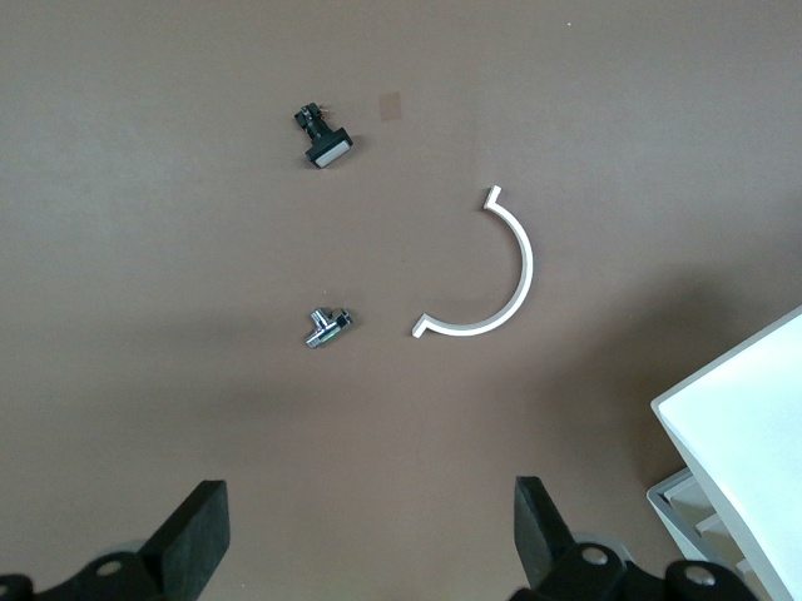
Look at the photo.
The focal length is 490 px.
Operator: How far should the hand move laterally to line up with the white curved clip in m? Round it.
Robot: right: 0.04 m
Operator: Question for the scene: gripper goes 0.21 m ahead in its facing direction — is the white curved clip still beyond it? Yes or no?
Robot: yes
